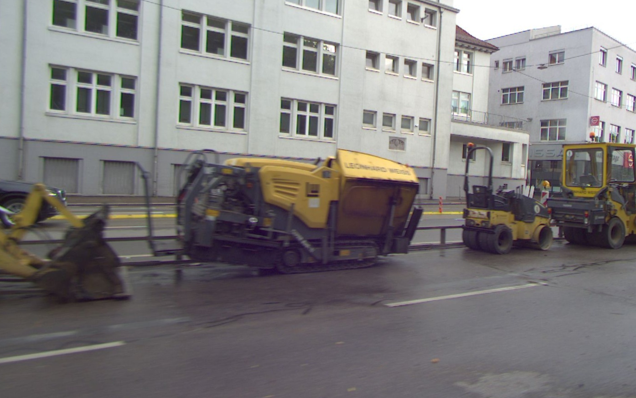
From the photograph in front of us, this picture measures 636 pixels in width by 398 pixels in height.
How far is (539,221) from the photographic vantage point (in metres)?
10.8

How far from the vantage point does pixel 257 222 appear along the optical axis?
7.20 meters

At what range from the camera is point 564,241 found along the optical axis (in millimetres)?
11530

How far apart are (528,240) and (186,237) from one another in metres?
7.93

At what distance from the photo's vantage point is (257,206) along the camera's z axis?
7.27 meters

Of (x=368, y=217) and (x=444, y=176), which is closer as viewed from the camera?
(x=368, y=217)

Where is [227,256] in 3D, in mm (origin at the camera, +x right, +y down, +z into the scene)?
(-1362, 841, 7067)

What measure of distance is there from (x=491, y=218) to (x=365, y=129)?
2030 cm

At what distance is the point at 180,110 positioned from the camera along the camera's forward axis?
2643 cm

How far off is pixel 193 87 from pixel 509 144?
25.7 m

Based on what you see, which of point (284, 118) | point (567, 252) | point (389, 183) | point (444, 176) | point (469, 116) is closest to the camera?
point (389, 183)

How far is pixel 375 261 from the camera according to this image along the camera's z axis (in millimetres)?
8295

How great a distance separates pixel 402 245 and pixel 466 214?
2.83 m

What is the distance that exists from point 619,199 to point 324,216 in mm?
8783

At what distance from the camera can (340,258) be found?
25.9ft

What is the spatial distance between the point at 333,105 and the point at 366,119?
2960mm

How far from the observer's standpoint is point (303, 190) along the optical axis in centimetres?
733

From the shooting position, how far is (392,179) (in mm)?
8036

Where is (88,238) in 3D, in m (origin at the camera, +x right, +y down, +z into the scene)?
(-2.75, 0.45, 5.74)

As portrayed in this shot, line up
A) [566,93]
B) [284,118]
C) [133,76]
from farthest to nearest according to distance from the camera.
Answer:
[566,93]
[284,118]
[133,76]

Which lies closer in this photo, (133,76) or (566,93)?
(133,76)

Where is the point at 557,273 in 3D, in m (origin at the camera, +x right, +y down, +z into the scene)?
(4.09, 1.23, 7.35)

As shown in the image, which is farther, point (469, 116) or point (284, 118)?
point (469, 116)
